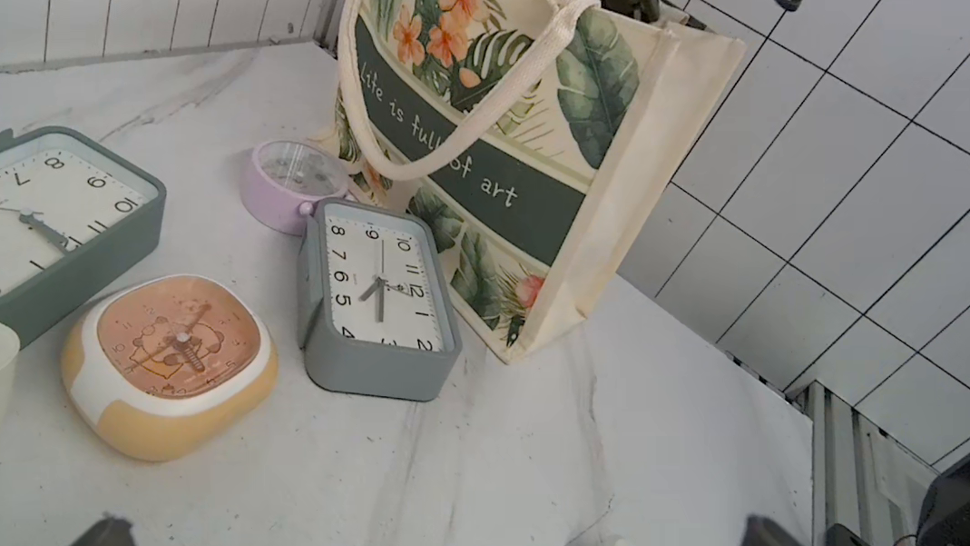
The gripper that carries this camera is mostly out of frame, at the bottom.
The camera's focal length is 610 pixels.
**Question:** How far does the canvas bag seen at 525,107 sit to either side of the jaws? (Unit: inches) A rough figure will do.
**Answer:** 3 inches right

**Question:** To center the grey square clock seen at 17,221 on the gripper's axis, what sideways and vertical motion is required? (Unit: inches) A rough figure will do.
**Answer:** 9 inches left, then 3 inches down

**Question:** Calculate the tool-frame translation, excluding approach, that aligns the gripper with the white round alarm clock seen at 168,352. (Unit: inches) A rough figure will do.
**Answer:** 5 inches left, then 5 inches down

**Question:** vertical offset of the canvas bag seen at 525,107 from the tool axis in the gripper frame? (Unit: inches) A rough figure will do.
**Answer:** 2 inches down

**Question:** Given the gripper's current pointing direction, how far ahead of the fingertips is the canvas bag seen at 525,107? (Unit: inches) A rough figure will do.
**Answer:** 13 inches

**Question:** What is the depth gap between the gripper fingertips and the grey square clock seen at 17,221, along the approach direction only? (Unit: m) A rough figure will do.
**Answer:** 0.25 metres

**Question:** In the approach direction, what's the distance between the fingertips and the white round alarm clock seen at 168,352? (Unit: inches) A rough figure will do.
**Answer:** 8 inches

